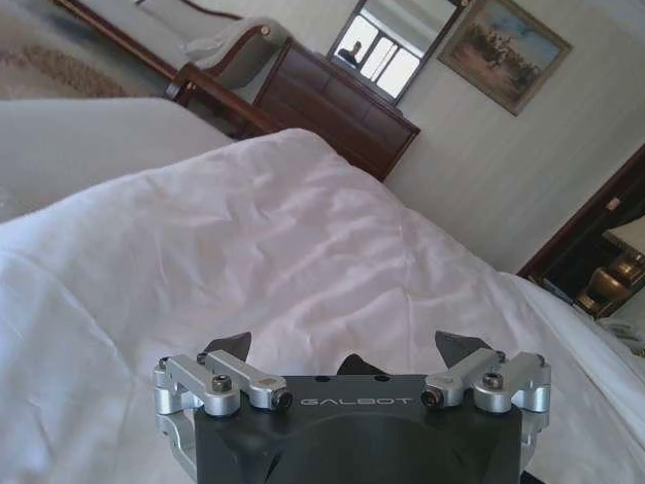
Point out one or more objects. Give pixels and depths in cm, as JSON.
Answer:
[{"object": "white duvet", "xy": [248, 252], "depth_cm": 56.3}]

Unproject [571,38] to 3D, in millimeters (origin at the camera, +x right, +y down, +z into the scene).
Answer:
(1876, -1535, 3060)

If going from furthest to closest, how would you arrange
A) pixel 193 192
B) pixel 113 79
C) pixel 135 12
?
pixel 135 12 → pixel 113 79 → pixel 193 192

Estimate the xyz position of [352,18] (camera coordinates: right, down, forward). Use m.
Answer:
(0.236, -1.732, 3.145)

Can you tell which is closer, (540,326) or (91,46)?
(540,326)

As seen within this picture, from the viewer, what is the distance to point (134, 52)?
108.24 inches

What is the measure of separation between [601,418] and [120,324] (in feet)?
3.322

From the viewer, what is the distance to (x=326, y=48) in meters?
3.268

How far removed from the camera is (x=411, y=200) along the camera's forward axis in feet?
11.827

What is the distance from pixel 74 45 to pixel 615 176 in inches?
163.53

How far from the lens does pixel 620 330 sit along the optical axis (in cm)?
209.2

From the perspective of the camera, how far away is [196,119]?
1543mm

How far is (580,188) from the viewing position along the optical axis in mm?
3407

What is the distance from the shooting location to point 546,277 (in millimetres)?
3486

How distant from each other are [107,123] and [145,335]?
939mm

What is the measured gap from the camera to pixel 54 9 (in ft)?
10.194

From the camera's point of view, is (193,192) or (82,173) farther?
(82,173)

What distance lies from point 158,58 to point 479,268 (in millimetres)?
2500
